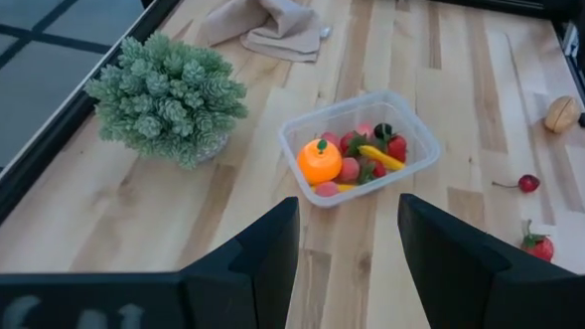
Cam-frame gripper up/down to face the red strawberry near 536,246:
Down.
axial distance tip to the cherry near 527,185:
27.2 cm.
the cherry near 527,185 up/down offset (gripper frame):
Down by 12.1 cm.
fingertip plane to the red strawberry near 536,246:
19.7 cm.
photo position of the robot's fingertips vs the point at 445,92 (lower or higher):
Lower.
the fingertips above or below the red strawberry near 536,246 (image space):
Above.
